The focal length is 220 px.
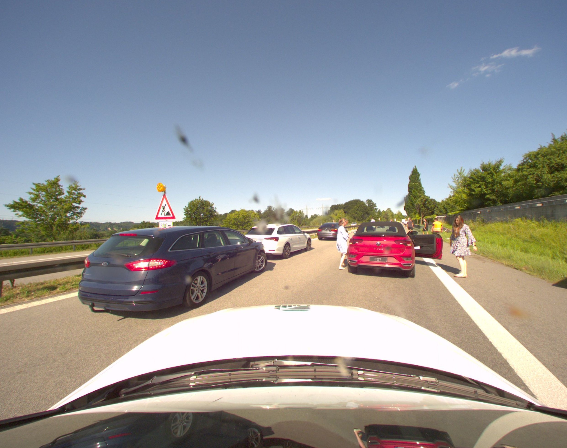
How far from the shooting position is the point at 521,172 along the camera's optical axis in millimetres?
14972

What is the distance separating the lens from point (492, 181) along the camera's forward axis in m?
21.8

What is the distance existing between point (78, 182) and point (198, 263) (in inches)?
971

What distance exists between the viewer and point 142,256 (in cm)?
349

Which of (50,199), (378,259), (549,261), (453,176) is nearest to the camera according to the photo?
(378,259)

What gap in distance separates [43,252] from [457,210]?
1929 inches

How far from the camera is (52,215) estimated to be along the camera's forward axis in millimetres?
19254

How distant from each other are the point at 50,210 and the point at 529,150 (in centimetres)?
3764

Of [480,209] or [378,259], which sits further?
[480,209]

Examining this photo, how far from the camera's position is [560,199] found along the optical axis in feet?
38.6

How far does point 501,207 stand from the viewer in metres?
17.8

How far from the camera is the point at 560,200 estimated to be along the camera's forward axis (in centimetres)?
1199

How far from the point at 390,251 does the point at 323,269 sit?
7.14 feet

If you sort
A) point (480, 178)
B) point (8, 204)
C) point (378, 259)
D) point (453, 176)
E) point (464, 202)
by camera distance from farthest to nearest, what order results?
point (453, 176) > point (464, 202) > point (480, 178) > point (8, 204) > point (378, 259)

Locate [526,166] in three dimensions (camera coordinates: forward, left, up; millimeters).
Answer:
(14905, -16973, 3974)

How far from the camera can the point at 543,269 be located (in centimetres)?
593

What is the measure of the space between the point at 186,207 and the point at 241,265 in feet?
117

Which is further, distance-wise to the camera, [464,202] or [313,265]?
[464,202]

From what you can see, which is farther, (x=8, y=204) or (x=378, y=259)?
(x=8, y=204)

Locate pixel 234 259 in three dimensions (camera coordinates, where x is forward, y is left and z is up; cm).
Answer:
(535, 117, -83)

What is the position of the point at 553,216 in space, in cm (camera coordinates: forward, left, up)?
(1254, -1582, 44)

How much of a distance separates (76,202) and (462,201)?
45.7 meters

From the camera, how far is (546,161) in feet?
46.2
